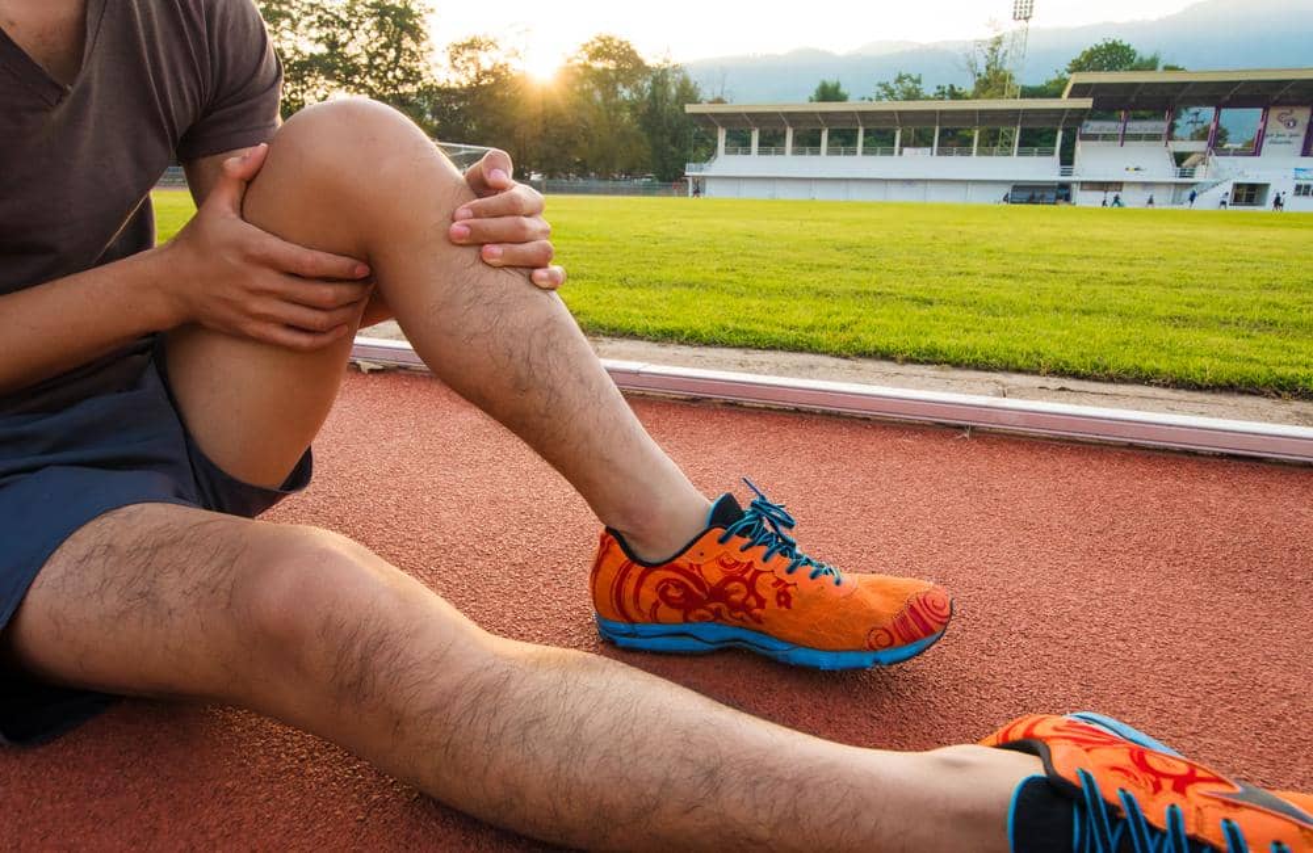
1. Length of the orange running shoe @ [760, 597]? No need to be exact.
27 centimetres.
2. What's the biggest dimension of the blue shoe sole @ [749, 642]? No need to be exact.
27 centimetres.
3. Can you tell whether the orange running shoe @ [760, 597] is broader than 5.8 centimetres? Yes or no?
Yes.
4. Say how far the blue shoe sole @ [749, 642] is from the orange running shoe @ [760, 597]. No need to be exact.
5 centimetres.
